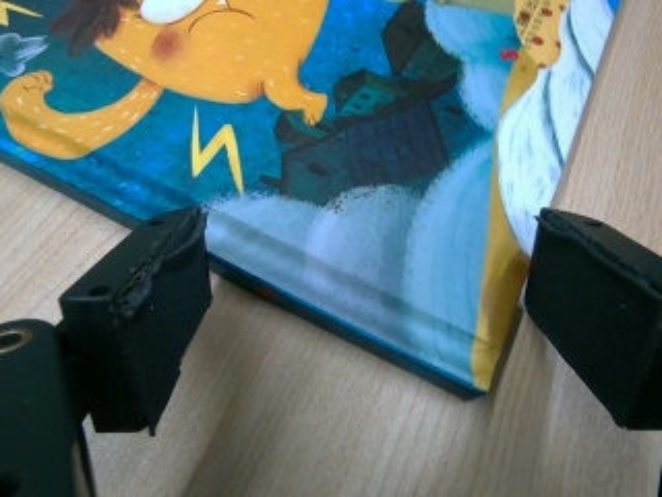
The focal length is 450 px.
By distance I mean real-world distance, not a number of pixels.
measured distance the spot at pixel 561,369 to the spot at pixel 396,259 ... 4.4 cm.
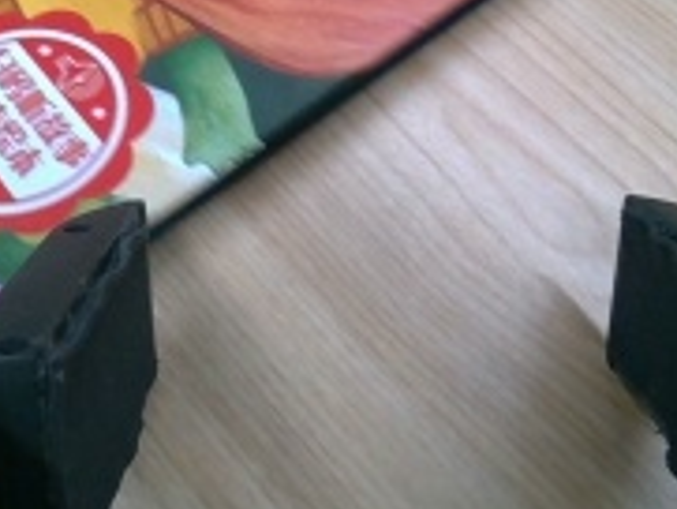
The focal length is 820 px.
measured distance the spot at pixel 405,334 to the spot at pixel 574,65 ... 5.4 cm.
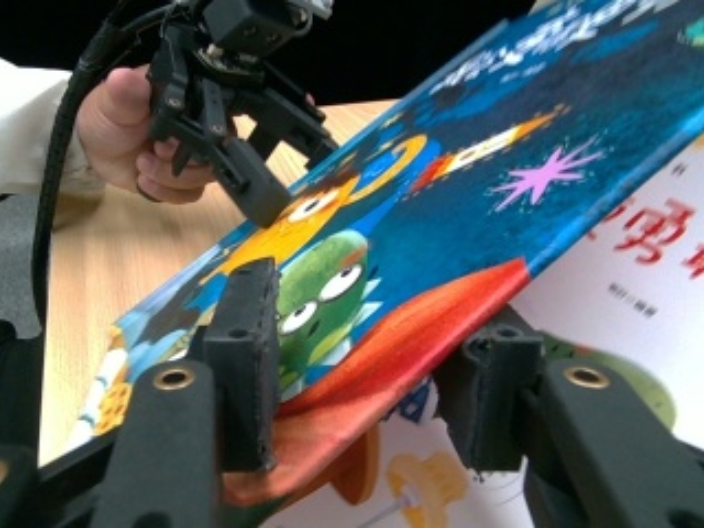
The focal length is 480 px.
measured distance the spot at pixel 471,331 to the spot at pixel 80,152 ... 29.9 cm.
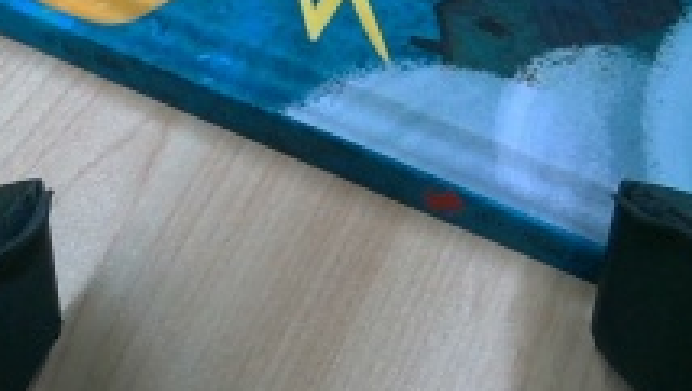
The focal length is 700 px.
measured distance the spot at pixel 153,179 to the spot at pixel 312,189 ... 2.6 cm.
